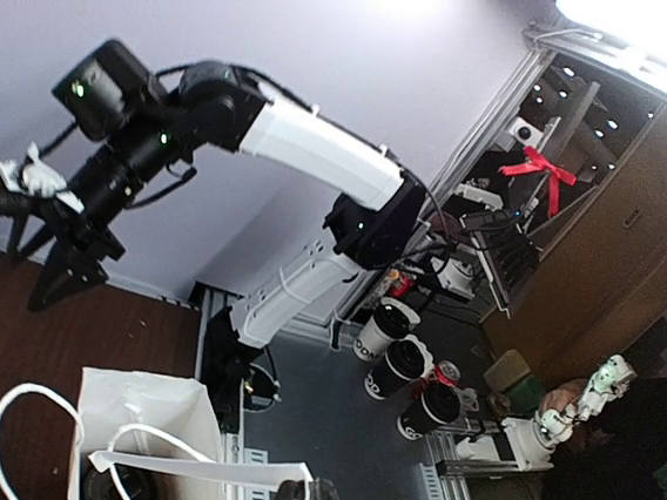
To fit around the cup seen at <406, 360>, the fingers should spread 7.4 centimeters.
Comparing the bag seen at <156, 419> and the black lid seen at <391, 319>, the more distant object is the black lid.
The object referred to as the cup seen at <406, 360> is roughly 14.6 centimeters long.
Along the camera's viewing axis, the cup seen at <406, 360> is 75.3 centimeters out.
